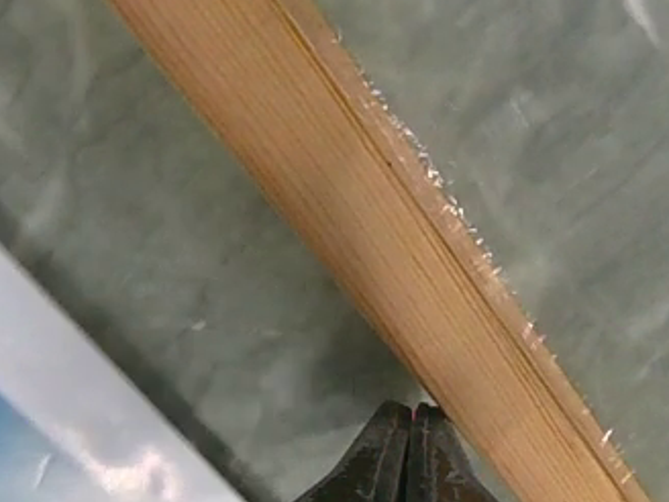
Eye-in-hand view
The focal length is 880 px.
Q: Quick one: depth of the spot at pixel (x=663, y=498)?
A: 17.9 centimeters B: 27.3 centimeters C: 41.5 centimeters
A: A
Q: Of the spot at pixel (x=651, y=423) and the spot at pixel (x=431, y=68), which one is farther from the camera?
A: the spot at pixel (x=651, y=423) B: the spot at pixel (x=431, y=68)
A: A
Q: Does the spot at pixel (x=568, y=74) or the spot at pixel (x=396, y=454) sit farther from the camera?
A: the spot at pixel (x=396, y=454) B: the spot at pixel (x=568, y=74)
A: B
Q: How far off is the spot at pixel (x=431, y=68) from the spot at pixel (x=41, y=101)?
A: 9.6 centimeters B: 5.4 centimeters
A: B
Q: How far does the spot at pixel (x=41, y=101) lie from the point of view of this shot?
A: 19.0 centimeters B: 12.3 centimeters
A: B
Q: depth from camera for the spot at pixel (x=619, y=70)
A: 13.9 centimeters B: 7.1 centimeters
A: A
